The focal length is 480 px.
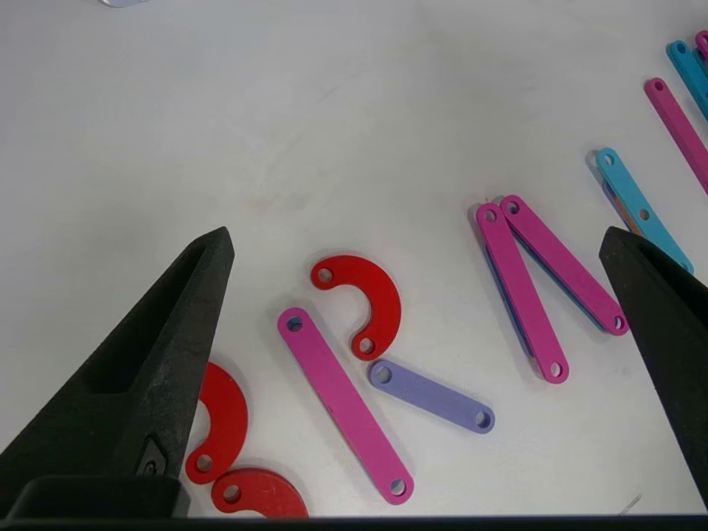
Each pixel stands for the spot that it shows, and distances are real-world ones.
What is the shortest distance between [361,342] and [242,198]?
11.7 cm

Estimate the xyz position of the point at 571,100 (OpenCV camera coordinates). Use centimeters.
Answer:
(17.6, -13.3, 37.1)

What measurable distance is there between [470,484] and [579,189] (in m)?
0.227

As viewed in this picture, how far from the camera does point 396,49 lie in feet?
1.145

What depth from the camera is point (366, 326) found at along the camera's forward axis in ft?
0.978

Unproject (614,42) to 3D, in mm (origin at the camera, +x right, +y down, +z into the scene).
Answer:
(225, -193, 394)

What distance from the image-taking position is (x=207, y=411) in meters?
0.265

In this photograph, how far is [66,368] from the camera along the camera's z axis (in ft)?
0.868

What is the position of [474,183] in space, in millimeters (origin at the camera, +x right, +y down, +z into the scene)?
(87, -59, 337)

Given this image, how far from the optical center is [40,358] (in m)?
0.263

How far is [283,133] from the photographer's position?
31.8cm

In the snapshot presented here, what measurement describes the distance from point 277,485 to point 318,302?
0.345 feet

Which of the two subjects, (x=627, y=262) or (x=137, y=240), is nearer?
(x=627, y=262)

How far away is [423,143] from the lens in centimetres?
33.6

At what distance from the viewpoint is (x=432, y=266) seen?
0.317 m

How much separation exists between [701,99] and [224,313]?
42.9 cm

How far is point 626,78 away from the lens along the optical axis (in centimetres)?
38.7

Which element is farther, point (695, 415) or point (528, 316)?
point (528, 316)

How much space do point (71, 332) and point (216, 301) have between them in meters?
0.200

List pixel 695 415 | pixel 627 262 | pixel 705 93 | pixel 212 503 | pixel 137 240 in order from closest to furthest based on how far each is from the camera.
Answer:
pixel 695 415, pixel 627 262, pixel 212 503, pixel 137 240, pixel 705 93

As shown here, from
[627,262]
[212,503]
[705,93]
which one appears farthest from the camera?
[705,93]

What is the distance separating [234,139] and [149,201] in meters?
0.065

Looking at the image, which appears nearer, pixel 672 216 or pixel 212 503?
pixel 212 503
